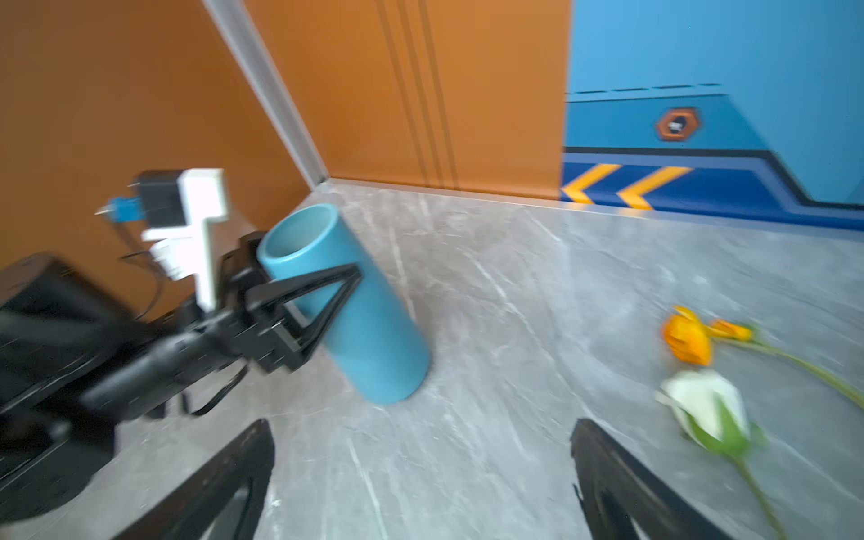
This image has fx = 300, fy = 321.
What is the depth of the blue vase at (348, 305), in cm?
30.6
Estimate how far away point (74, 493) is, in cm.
20.7
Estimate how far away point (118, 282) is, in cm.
54.0
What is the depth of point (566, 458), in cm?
28.5
